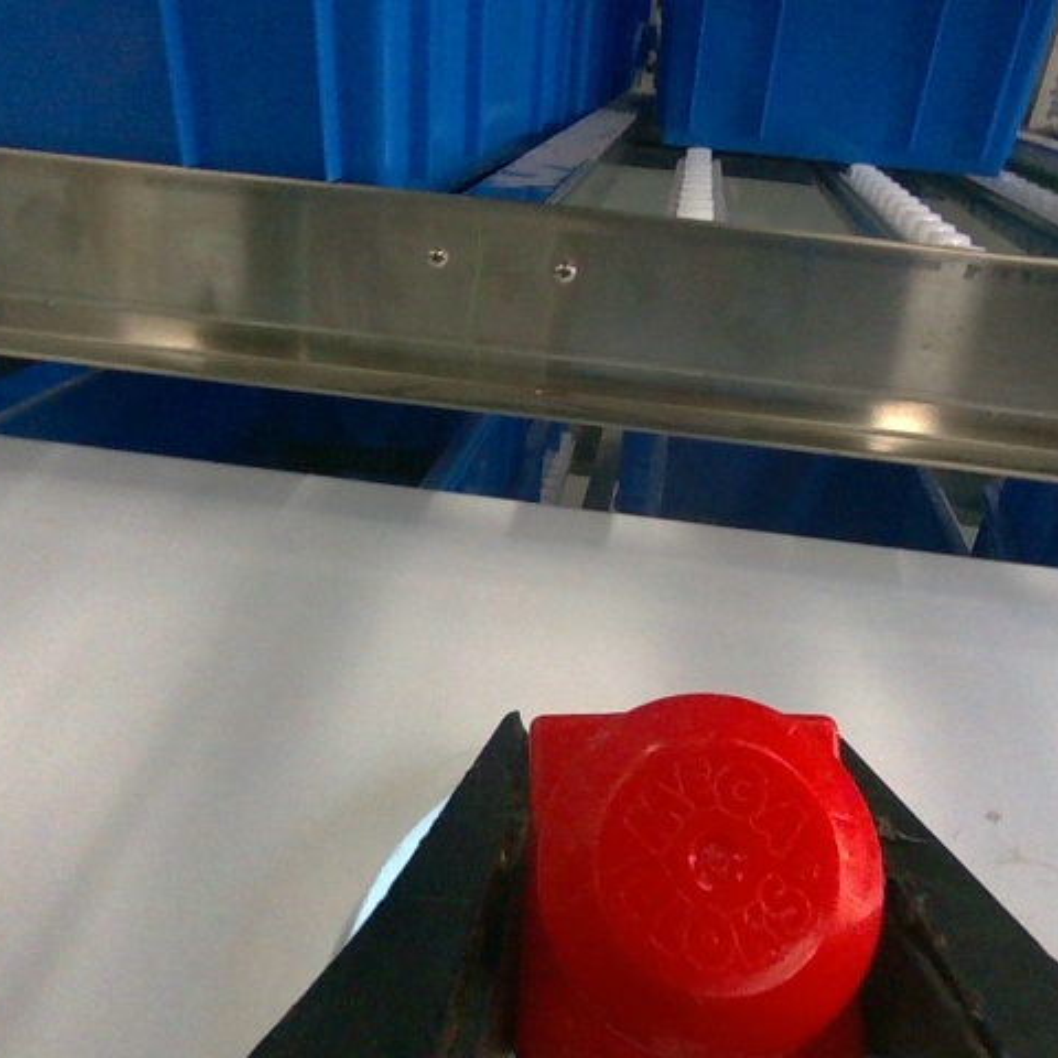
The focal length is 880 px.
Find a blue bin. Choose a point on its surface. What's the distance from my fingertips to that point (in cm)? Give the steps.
Where the fingertips would meet: at (666, 747), depth ≈ 10.1 cm
Blue bin: at (882, 82), depth ≈ 76.6 cm
Ahead = object depth - fingertip depth = 76.6 - 10.1 = 66.5 cm
Right of the fingertips ≈ 24.9 cm
Down from the fingertips ≈ -43.2 cm
Distance = √(ahead² + right² + down²) = √(66.5² + 24.9² + (-43.2)²) = 83.1 cm
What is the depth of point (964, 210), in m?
0.766
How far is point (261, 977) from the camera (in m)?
0.300
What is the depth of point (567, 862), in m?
0.069
